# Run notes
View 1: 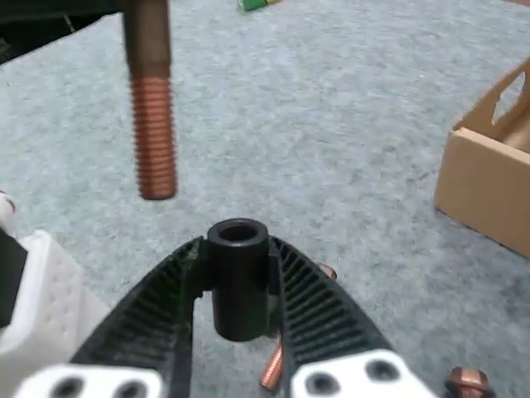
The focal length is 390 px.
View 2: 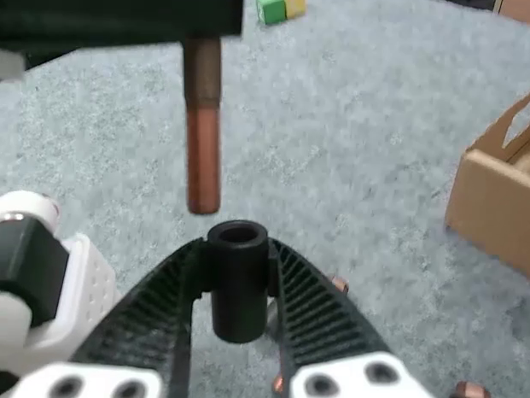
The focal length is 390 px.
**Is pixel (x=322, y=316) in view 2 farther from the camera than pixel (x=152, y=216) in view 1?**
no

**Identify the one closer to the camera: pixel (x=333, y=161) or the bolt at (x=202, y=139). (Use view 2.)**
the bolt at (x=202, y=139)

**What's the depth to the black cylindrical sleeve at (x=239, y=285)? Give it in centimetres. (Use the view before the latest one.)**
12.7 cm

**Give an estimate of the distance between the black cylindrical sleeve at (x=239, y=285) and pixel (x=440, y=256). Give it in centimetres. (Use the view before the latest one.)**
14.5 cm

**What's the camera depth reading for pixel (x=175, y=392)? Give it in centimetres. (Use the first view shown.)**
8.2 cm

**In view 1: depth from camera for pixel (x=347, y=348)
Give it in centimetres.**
8.9 cm

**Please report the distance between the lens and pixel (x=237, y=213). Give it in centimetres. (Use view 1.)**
27.3 cm

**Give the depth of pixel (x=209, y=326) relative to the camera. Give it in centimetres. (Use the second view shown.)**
24.2 cm

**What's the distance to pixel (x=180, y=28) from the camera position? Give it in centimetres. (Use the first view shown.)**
49.3 cm

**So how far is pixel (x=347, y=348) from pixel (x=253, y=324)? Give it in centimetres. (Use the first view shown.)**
5.0 cm

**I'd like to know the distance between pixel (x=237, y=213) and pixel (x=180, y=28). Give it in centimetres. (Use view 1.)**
32.8 cm

